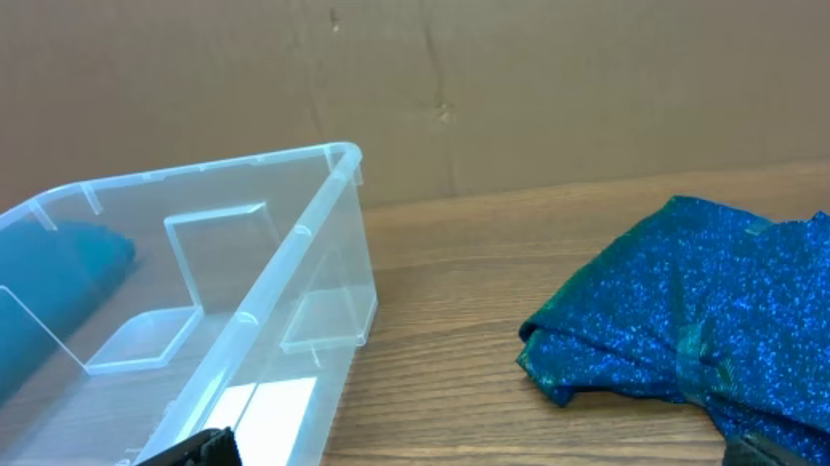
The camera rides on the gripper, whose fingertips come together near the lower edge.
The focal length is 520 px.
Operator: How far do the arm's fingertips sit from the sparkly fabric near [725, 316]?
Robot: 0.270 meters.
